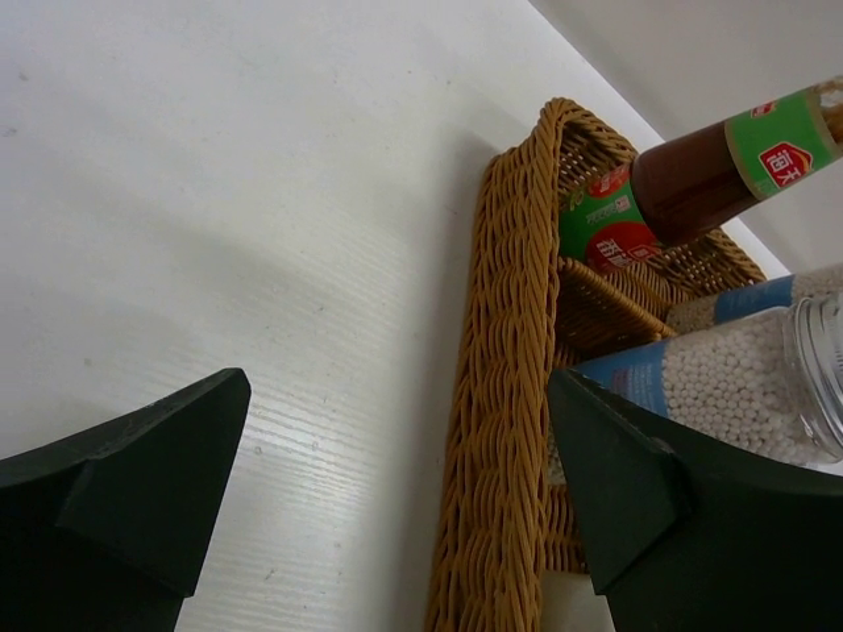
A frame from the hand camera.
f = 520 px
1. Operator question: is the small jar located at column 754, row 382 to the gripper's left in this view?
no
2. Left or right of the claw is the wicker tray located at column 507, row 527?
Right for the wicker tray located at column 507, row 527.
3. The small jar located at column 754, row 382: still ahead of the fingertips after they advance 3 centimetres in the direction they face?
no
